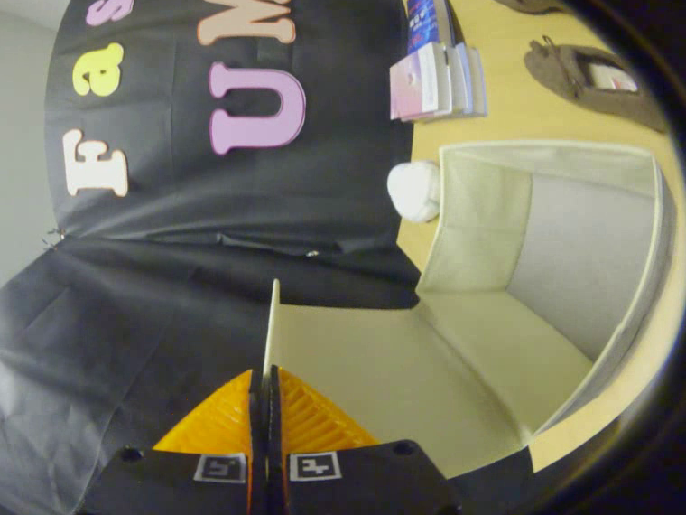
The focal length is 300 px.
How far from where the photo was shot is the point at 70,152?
0.714m

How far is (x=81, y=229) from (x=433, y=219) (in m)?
1.355

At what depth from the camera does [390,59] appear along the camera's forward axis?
2.443ft

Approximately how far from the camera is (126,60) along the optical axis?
586 mm

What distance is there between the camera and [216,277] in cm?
91.3

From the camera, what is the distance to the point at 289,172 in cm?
93.1

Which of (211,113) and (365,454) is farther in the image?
(211,113)

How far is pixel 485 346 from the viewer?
255 mm

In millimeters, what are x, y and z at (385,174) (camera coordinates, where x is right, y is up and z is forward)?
(158, 319, 977)

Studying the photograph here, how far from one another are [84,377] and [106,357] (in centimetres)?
9.4

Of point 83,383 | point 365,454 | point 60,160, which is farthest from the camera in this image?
point 60,160

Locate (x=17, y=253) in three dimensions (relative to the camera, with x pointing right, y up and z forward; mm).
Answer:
(-1378, 27, 689)

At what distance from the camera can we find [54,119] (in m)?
0.610

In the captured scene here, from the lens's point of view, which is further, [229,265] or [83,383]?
[229,265]

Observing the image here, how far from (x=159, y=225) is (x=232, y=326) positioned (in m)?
0.581

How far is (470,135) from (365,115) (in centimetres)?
46.5

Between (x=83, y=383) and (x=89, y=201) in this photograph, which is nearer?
(x=83, y=383)

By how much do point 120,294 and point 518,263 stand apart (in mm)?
1021

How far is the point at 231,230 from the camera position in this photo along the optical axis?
1.020m

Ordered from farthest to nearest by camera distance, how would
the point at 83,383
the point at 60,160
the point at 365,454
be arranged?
the point at 60,160, the point at 83,383, the point at 365,454

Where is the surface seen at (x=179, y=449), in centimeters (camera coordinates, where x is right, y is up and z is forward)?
(-4.7, -7.2, 6.5)

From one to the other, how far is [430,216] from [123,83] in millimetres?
1083

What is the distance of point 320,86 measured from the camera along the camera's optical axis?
781 mm
